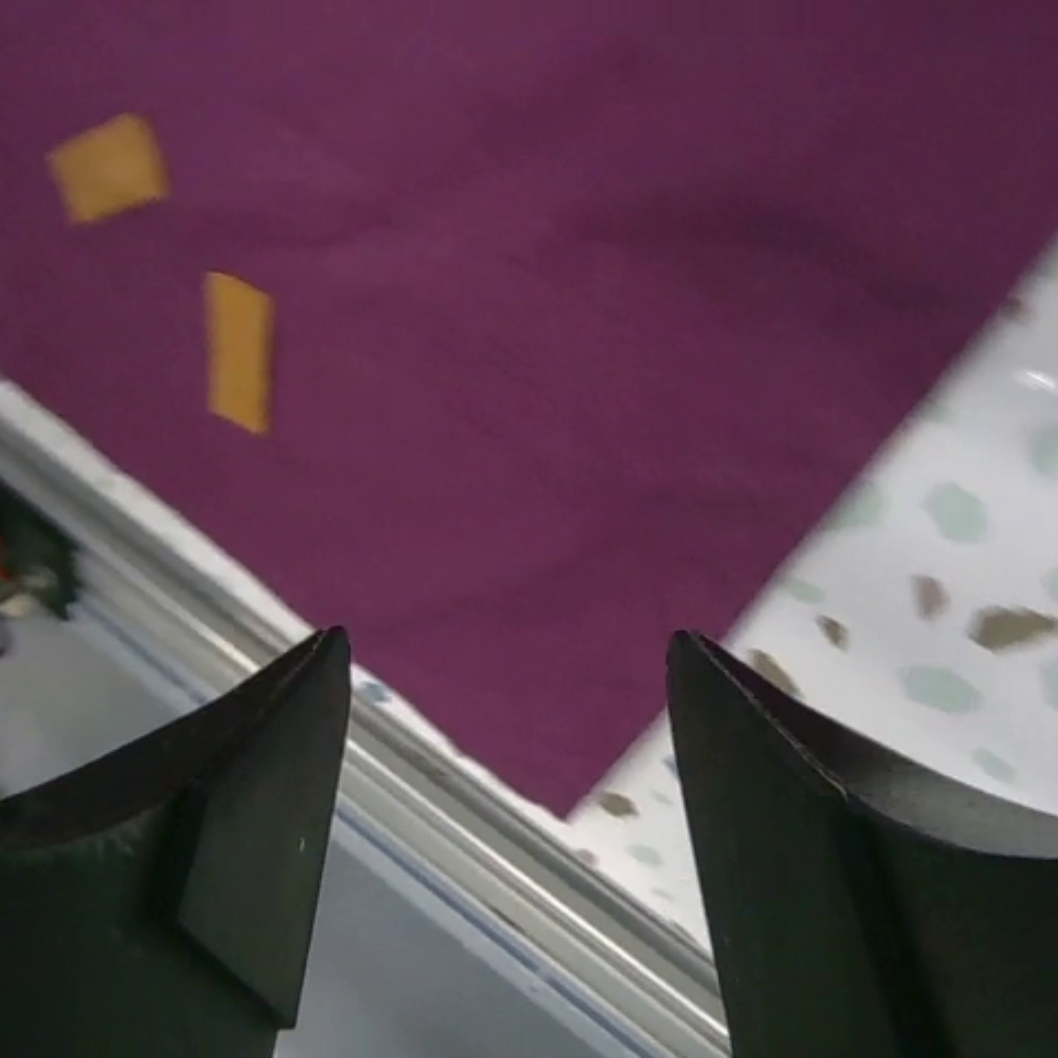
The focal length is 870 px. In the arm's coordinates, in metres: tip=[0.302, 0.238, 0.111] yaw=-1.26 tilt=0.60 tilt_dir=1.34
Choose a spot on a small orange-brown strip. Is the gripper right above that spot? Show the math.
Small orange-brown strip: at (236, 307)
Where the gripper would land: (706, 430)
Gap right in the image ~ -0.168 m
Gap up in the image ~ 0.003 m
Image right, in the arm's axes = (cos(yaw), sin(yaw)) = (cos(-1.26), sin(-1.26)) = (0.306, -0.952)
Image up, in the arm's axes = (-sin(yaw), cos(yaw)) = (0.952, 0.306)
Move = gap right * image right + gap up * image up = -0.168 * (0.306, -0.952) + 0.003 * (0.952, 0.306) = (-0.049, 0.161) m
Target = tip + move = (0.302, 0.238) + (-0.049, 0.161) = (0.253, 0.399) m
Distance to move = sqrt((-0.049)**2 + 0.161**2) = 0.168 m
Lined up (within 0.02 m)? 0.168 >= 0.02, so no
